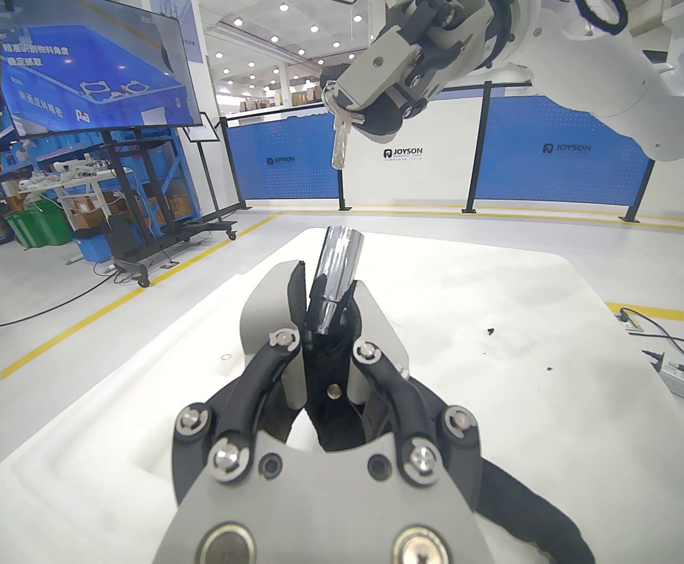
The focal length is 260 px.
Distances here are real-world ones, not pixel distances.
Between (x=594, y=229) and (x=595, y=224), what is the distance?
7.85 inches

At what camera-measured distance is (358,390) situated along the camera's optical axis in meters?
0.095

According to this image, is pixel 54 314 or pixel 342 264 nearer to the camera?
pixel 342 264

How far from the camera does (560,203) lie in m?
2.417

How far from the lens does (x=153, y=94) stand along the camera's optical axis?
1863mm

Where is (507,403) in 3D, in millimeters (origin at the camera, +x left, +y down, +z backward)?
(-175, 113, -238)

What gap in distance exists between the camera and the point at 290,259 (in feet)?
1.788

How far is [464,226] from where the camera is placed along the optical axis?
7.939 ft

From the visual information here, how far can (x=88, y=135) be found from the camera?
7.528 feet

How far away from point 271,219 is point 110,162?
1677mm

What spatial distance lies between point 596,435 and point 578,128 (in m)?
3.105

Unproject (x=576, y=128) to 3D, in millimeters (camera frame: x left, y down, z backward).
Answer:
(-2201, -1395, -2054)

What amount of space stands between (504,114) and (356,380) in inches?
123.00

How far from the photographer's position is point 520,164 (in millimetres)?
2381

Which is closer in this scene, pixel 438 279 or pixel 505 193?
pixel 438 279

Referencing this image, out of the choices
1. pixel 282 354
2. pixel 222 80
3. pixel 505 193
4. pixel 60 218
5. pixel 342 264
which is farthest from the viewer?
pixel 222 80

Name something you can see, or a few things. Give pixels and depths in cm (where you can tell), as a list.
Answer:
- lock (337, 272): 12.3 cm
- key (339, 143)

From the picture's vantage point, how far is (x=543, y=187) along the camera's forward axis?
7.905 ft
